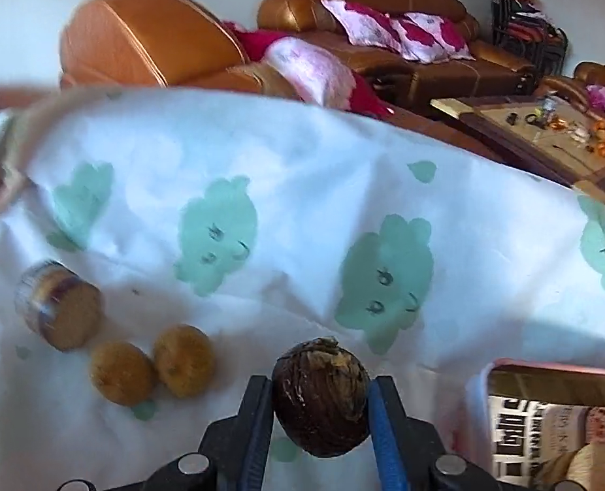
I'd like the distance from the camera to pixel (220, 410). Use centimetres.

Depth: 15 centimetres.

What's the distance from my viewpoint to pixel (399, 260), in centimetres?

It's roughly 20 centimetres from the lens.

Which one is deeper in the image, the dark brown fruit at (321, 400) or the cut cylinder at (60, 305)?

The cut cylinder is the more distant one.

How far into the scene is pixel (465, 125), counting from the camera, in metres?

Close to 1.35 metres.

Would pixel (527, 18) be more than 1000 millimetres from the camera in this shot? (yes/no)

Yes

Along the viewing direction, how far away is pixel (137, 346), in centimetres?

16 centimetres or so.

